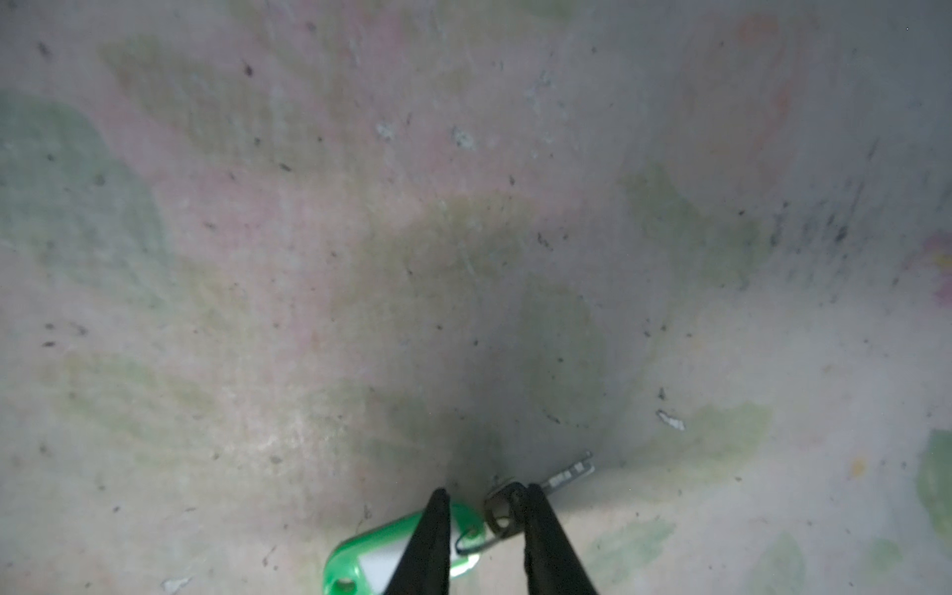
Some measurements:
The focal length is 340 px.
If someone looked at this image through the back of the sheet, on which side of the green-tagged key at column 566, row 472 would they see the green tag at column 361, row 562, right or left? right
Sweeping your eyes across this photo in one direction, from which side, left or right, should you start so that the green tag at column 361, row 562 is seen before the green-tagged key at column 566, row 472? left
